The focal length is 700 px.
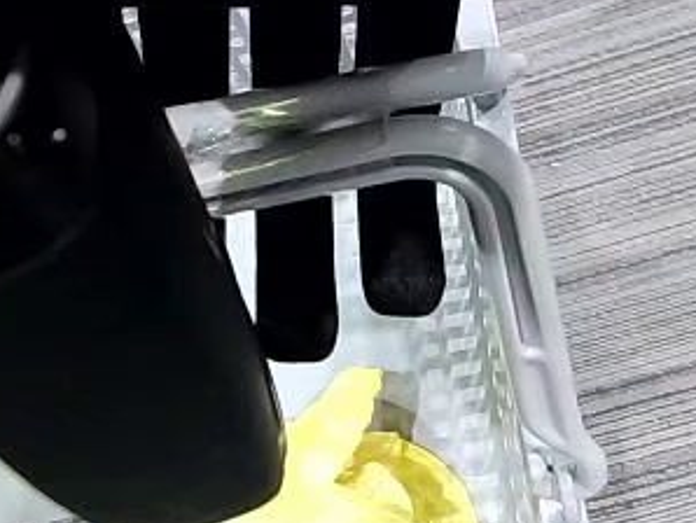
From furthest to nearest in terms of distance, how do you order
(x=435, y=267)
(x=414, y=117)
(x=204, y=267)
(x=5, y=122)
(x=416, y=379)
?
(x=416, y=379) → (x=435, y=267) → (x=414, y=117) → (x=204, y=267) → (x=5, y=122)

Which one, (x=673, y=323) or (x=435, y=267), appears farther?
(x=673, y=323)

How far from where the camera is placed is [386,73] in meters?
0.091

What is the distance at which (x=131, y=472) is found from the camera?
0.081 meters

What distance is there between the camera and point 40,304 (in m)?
0.058

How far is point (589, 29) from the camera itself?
80.5 cm

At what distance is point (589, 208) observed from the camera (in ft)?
2.325

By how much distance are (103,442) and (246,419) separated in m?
0.019

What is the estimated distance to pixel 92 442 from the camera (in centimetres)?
7.4

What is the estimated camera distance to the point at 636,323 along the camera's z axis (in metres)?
0.657

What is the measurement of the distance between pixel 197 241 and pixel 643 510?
0.605 metres

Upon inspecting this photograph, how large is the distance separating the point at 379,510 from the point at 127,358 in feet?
1.080

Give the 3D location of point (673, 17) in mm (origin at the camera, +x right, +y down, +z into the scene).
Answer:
(339, -261, 800)

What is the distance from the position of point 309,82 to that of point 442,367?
1.171 feet

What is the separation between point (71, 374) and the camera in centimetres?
6.5

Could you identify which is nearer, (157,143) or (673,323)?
(157,143)

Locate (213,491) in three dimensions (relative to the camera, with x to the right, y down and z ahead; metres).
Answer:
(-0.018, 0.030, 0.092)

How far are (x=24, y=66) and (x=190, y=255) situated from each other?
0.024 m

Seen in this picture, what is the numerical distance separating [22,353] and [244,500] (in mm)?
47

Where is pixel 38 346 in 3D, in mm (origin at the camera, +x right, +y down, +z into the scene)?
(-28, 8, 61)

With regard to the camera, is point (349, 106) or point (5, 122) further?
point (349, 106)

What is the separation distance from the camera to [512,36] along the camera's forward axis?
0.810 meters

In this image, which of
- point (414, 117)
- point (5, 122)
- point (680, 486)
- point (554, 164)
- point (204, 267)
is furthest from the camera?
point (554, 164)
